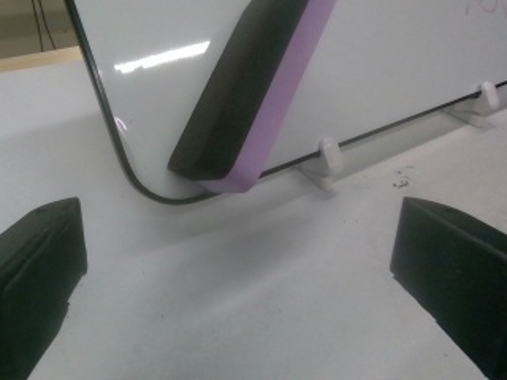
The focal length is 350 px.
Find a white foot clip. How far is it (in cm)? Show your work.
Position in the image: (325, 165)
Opposite edges: (312, 181), (339, 150)
Apparent size = √((339 − 312)² + (181 − 150)²) = 41 px
Real size ≈ 2.8 cm
Distance from the camera = focal length × real size / apparent size = 350 × 2.8 / 41 = 23.9 cm
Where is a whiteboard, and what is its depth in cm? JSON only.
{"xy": [409, 54], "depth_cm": 24.6}
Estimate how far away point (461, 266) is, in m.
0.073
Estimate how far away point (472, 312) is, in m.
0.070
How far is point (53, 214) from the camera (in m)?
0.084
